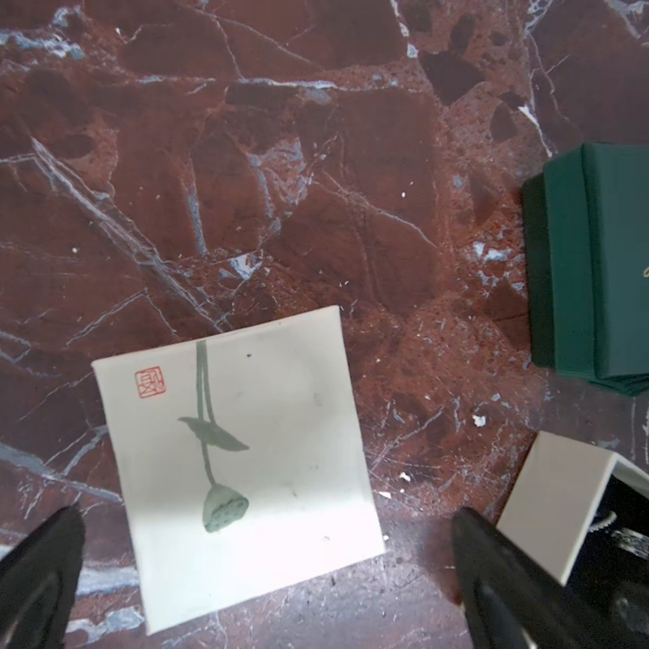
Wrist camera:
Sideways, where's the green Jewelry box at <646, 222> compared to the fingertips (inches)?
Right: 5.7 inches.
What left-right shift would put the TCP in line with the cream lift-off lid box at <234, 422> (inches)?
Left: 0.5 inches.
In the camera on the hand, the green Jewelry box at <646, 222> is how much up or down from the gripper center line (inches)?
Up: 2.3 inches.
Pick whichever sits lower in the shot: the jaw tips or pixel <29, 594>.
Pixel <29, 594>.
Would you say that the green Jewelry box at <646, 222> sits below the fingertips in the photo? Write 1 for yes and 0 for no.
0.
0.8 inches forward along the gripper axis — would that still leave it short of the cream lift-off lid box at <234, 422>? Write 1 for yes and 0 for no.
1
